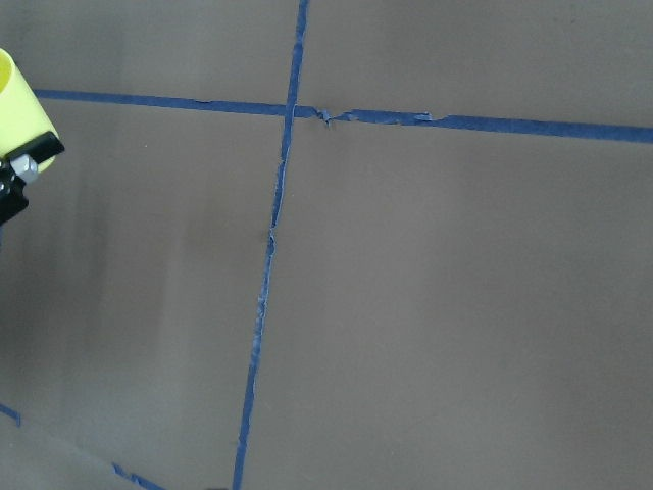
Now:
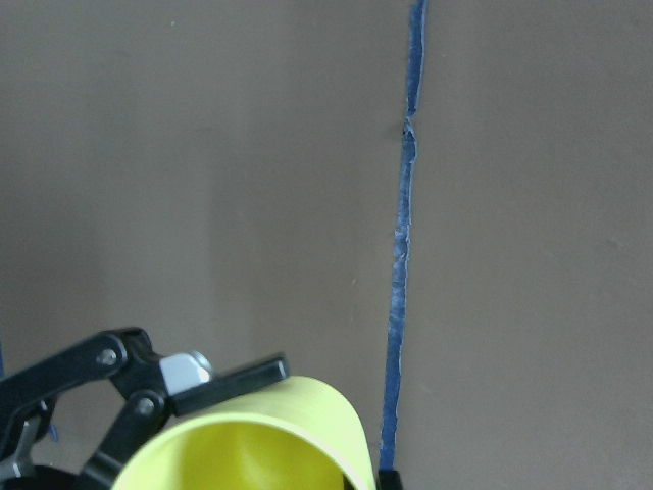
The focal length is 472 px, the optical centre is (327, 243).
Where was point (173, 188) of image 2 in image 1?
[130, 250]
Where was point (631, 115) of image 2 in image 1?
[384, 247]
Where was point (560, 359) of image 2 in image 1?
[344, 392]
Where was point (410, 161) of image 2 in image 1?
[271, 255]
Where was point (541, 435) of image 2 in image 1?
[331, 443]
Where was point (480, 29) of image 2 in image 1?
[312, 184]
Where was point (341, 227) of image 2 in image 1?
[228, 290]
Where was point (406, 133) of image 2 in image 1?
[269, 237]
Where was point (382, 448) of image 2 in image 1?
[238, 447]
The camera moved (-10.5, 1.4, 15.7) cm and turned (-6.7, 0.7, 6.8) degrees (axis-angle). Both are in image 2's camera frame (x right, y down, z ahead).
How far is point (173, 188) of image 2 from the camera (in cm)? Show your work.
In image 1: (130, 250)
Lens distortion: small
Without the rotation = (130, 250) rotated by (6.7, -0.7, -6.8) degrees = (122, 219)
Parallax in x = 122 − 173 = -51 px
Pixels from centre = 122 − 327 = -205 px
Depth = (focal length × move right − pixels from centre × move ahead) / parallax = (472 × (-10.5) − (-205) × 15.7) / (-51) = (-4956 − (-3218.5)) / (-51) = -1737.5 / (-51) = 34.1 cm
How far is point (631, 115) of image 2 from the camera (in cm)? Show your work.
In image 1: (384, 247)
Lens distortion: small
Without the rotation = (384, 247) rotated by (6.7, -0.7, -6.8) degrees = (375, 185)
Parallax in x = 375 − 631 = -256 px
Pixels from centre = 375 − 327 = 48 px
Depth = (focal length × move right − pixels from centre × move ahead) / parallax = (472 × (-10.5) − 48 × 15.7) / (-256) = (-4956 − 753.6) / (-256) = -5709.6 / (-256) = 22.3 cm
